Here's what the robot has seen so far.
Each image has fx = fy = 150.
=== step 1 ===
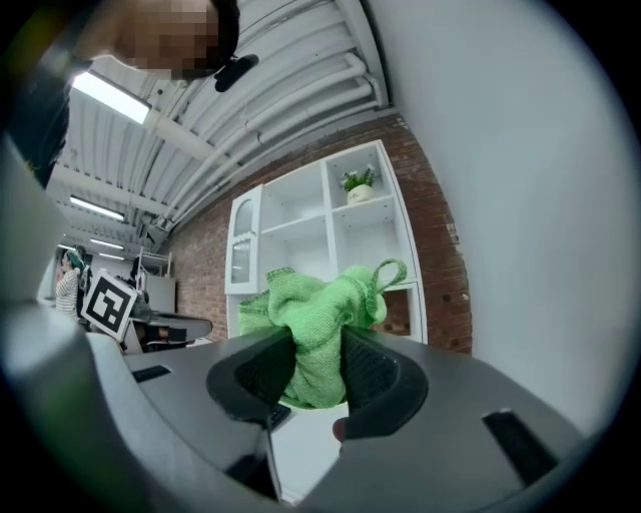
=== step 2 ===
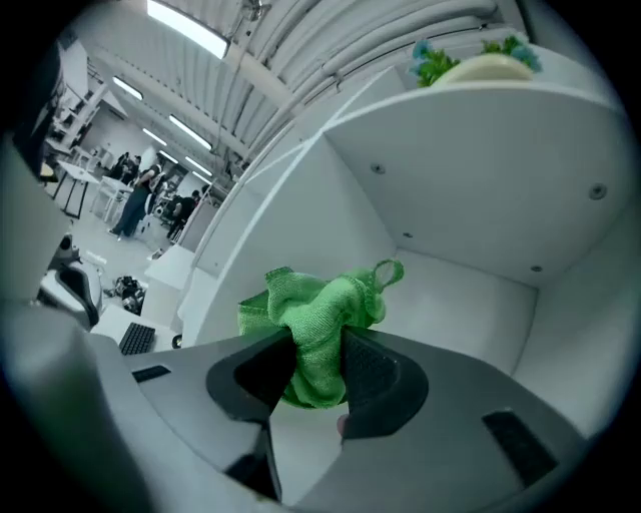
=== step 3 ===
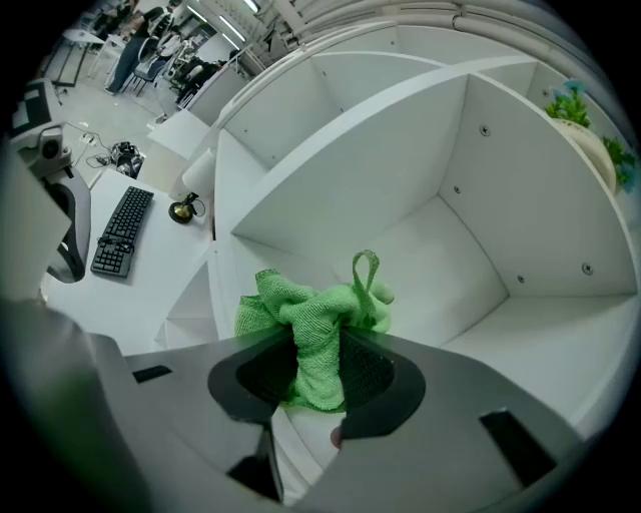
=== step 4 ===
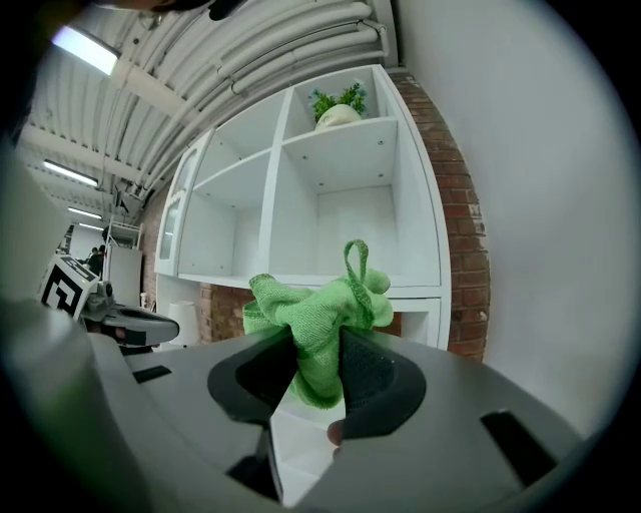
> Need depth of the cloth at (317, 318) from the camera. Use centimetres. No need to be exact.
Approx. 9 centimeters.
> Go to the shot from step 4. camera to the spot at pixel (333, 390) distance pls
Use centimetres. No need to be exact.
Approx. 9 centimeters.
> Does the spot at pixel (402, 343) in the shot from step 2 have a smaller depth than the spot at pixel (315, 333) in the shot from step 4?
Yep.
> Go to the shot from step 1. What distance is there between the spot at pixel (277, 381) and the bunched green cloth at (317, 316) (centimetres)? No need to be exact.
Approx. 5 centimeters.
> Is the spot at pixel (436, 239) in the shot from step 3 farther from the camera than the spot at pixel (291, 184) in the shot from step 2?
Yep.
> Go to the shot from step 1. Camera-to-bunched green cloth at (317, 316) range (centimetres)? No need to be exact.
Approx. 9 centimeters.
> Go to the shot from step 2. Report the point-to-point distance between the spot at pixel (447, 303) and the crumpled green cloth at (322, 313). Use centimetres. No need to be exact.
Approx. 22 centimeters.
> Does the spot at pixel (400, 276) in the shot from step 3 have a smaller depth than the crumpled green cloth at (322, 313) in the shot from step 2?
Nope.
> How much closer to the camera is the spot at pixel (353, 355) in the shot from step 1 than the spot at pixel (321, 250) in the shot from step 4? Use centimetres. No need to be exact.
41 centimeters.
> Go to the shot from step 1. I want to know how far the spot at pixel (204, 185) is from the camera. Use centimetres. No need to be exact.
Approx. 153 centimeters.
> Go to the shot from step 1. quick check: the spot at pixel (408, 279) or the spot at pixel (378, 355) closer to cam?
The spot at pixel (378, 355).
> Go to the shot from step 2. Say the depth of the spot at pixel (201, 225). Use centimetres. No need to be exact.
Approx. 215 centimeters.
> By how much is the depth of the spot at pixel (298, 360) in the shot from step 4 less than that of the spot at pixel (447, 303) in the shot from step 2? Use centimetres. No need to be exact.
9 centimeters.
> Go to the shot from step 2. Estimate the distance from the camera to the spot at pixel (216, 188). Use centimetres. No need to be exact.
Approx. 272 centimeters.
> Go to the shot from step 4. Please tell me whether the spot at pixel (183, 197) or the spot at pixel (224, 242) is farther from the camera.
The spot at pixel (224, 242).
